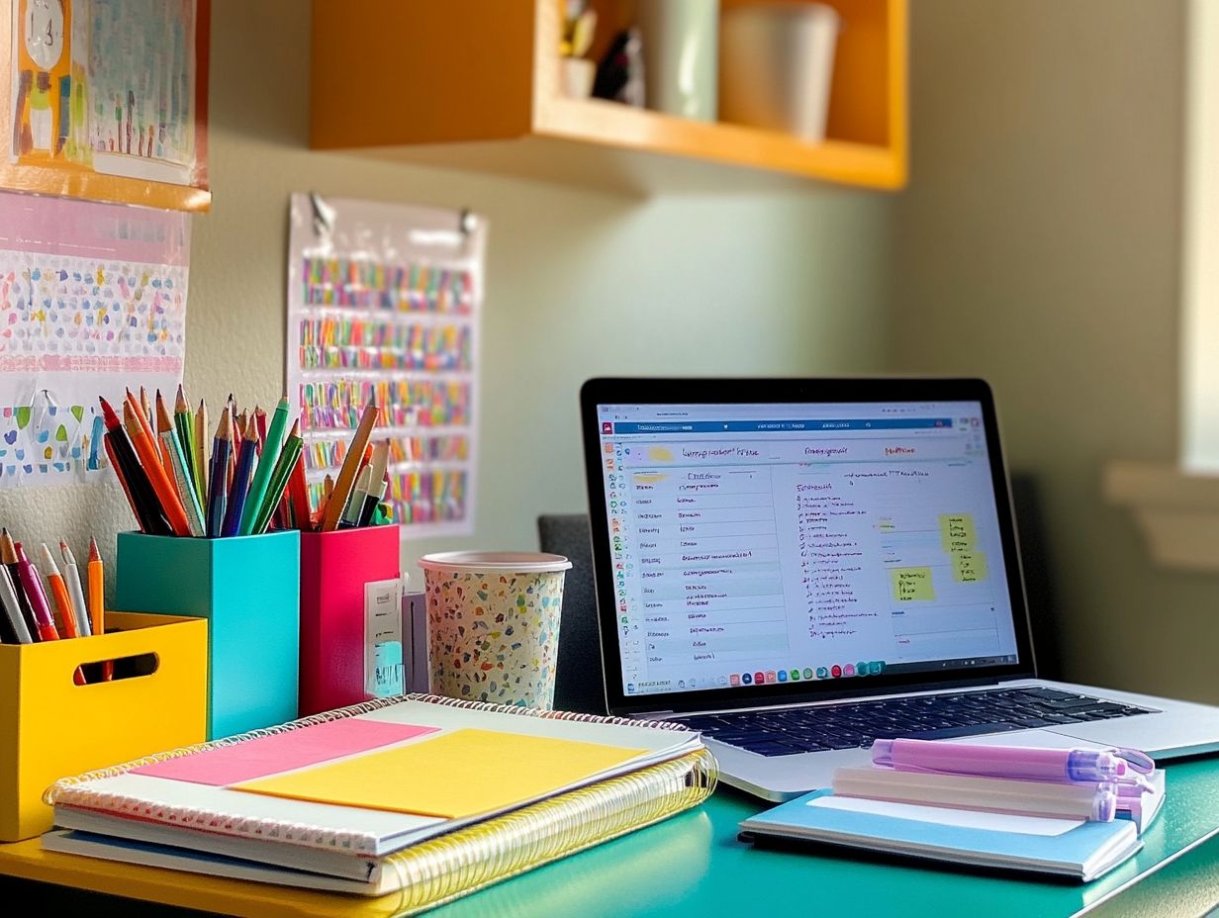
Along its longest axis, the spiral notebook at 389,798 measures 26.6 centimetres.
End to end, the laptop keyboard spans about 24.5 centimetres.
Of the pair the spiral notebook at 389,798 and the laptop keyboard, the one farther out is the laptop keyboard.
